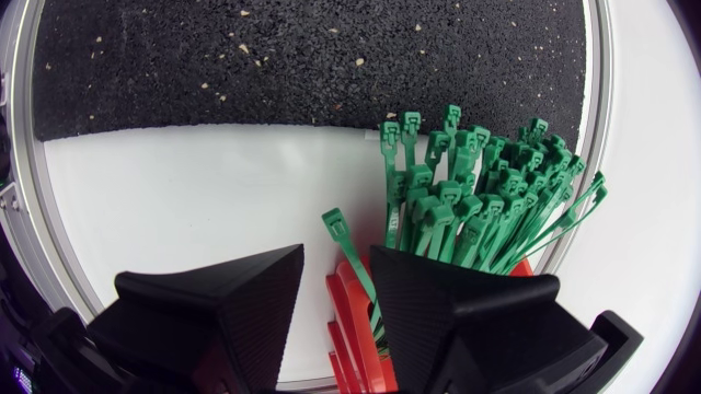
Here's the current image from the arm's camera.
Query: How far is the red box seen at (356, 322) from me, looking through this camera?
Result: Around 11.3cm.
Query: So how far away from us is the spot at pixel (469, 286) in this picture?
Result: Around 6.0cm.
Query: What's the camera depth reading for the spot at pixel (191, 263)?
Result: Around 16.3cm.
Query: Say the depth of the spot at pixel (459, 226).
Result: Around 9.4cm.
Query: How much distance separates the camera from the spot at pixel (359, 339)?
Result: Around 10.8cm.
Query: How much distance lies between the red box seen at (356, 322) and the spot at pixel (314, 117), point to point?
Result: Around 11.3cm.
Query: Distance between the spot at pixel (459, 226) and the spot at pixel (469, 286) please
Result: Around 3.8cm.
Query: Please compute the straight-line distance between the spot at pixel (359, 339) and the spot at pixel (554, 187).
Result: Around 12.8cm.
